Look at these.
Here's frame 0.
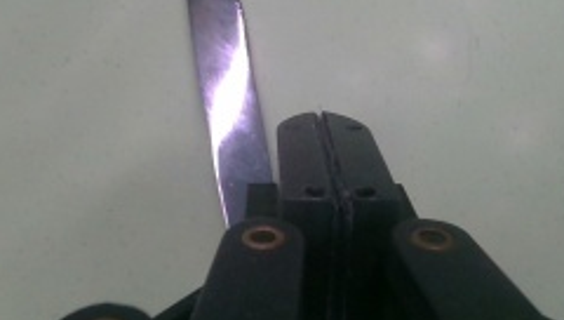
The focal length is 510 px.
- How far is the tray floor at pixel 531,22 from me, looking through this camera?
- 150 mm
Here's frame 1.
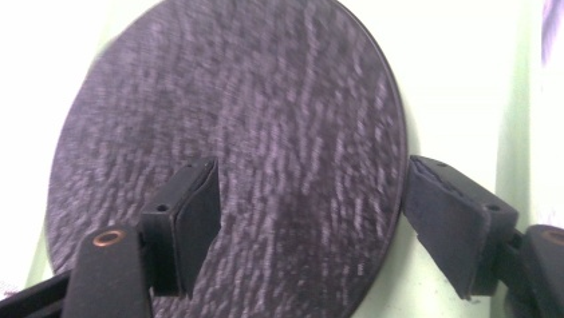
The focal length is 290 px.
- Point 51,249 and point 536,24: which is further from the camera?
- point 51,249
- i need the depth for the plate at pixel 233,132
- 158 mm
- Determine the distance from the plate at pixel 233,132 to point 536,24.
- 147 mm
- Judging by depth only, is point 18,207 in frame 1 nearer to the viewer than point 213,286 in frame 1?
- no
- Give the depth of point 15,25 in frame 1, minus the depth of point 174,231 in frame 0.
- 184 mm
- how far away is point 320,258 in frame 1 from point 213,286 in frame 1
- 52 mm
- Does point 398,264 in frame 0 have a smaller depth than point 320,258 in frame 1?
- yes
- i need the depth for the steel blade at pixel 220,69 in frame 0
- 138 mm
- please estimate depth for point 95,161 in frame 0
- 130 mm
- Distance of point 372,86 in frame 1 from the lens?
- 138 mm
